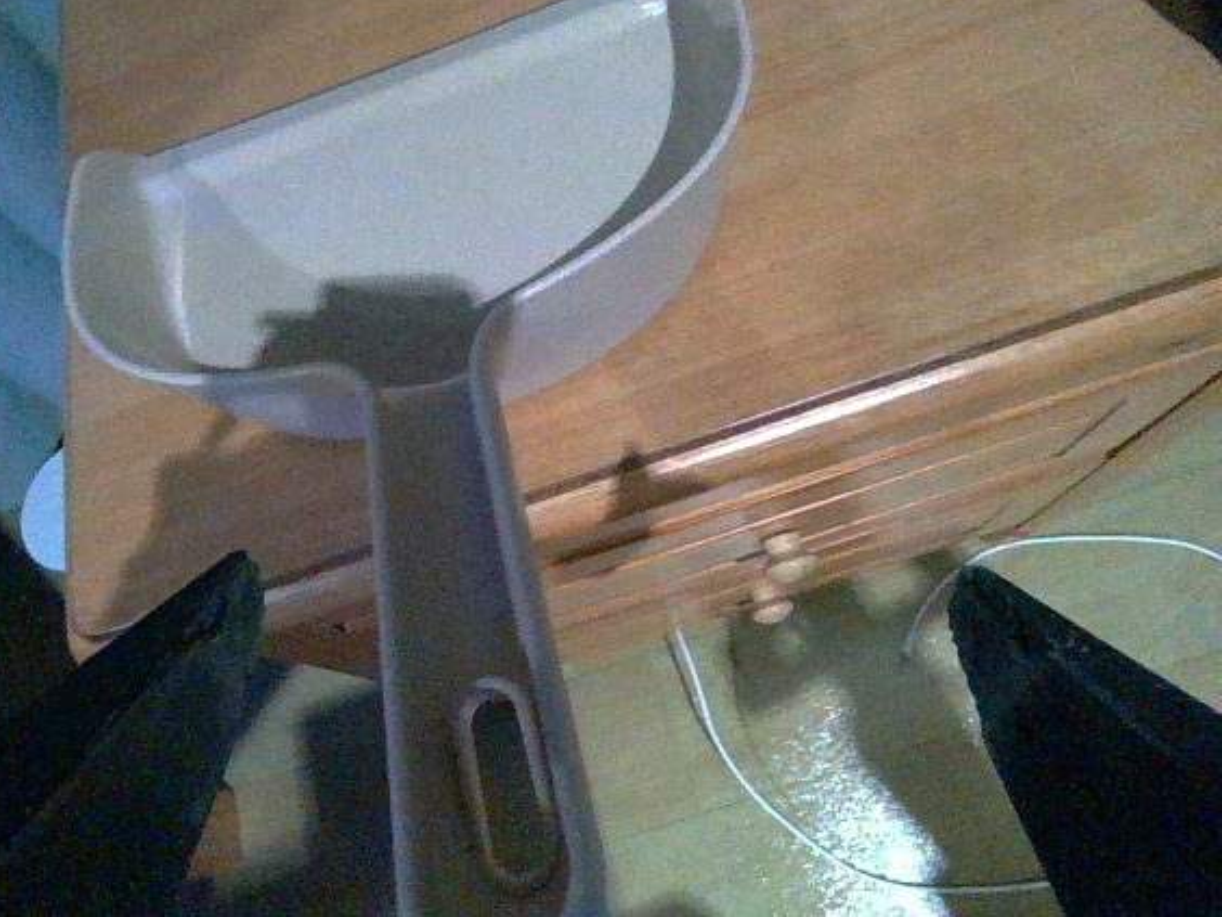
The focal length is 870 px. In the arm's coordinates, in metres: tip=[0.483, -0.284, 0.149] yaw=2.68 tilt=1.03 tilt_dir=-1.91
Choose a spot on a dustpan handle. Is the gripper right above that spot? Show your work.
Dustpan handle: pixel (469, 651)
Where the gripper would land: (687, 828)
Gap right in the image ≈ -0.030 m
Gap up in the image ≈ 0.007 m
Image right, in the arm's axes = (cos(yaw), sin(yaw)) = (cos(2.68), sin(2.68)) = (-0.895, 0.445)
Image up, in the arm's axes = (-sin(yaw), cos(yaw)) = (-0.445, -0.895)
Move = gap right × image right + gap up × image up = -0.030 × (-0.895, 0.445) + 0.007 × (-0.445, -0.895) = (0.024, -0.020) m
Target = tip + move = (0.483, -0.284) + (0.024, -0.020) = (0.507, -0.304) m
Length of the move = √(0.024² + (-0.020)²) = 0.031 m
Lined up (within 0.02 m)? 0.031 ≥ 0.02, so no
